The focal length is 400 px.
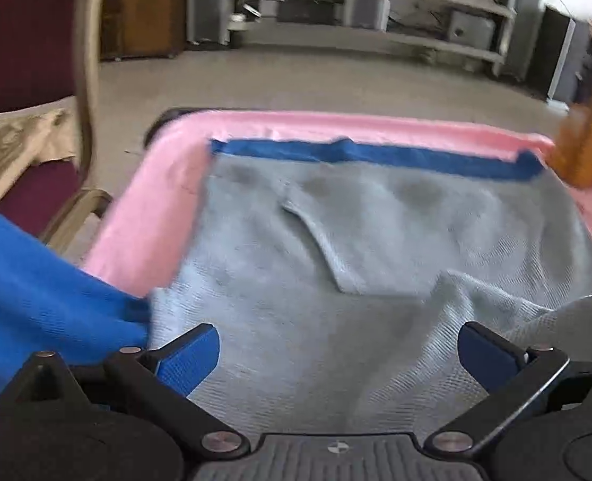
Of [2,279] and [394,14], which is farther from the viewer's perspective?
[394,14]

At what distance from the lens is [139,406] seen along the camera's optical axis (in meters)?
0.076

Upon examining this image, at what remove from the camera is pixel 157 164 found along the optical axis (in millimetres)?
445

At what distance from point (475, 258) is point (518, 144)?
0.985ft

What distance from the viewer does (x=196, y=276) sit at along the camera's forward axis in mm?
305

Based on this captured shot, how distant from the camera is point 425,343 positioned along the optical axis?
0.240m

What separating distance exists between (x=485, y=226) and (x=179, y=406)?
375 millimetres

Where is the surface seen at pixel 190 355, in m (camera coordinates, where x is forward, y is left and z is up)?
(0.119, 0.034, -0.036)

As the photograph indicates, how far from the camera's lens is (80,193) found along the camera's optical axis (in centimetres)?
39.2

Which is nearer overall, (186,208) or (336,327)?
(336,327)

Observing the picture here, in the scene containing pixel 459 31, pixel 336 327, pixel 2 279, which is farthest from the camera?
pixel 459 31

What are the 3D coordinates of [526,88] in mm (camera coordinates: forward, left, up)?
(2011, -1398, 945)

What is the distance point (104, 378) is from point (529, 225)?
0.426 m

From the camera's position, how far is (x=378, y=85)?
1.780 metres

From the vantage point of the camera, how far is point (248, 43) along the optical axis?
2135 millimetres

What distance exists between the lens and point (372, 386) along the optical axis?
0.748 ft

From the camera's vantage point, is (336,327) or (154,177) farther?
(154,177)

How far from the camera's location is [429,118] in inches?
60.08

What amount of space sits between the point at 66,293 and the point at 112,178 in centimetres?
100.6

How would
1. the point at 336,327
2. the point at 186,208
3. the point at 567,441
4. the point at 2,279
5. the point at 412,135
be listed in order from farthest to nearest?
the point at 412,135
the point at 186,208
the point at 336,327
the point at 2,279
the point at 567,441

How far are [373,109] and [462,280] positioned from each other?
141.0 centimetres

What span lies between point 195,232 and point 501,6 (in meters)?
2.296

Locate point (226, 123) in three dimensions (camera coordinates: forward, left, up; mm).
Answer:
(523, 98, 159)
